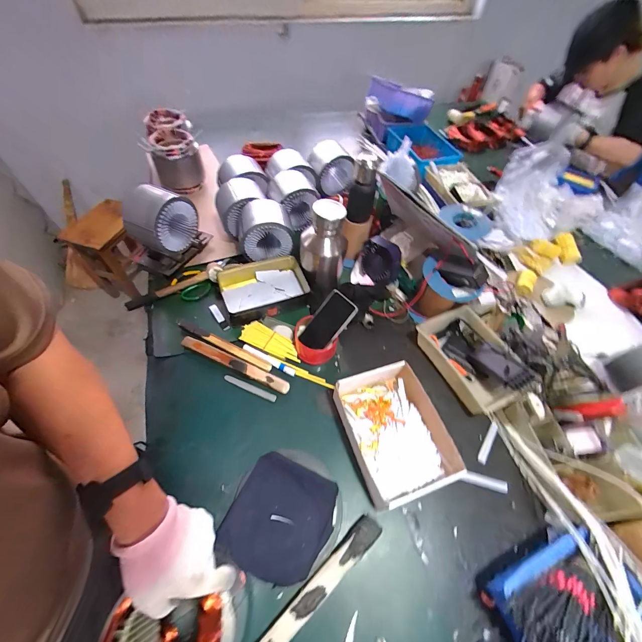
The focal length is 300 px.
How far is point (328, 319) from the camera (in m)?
0.696
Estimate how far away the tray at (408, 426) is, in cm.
61.7
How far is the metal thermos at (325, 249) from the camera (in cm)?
76.0
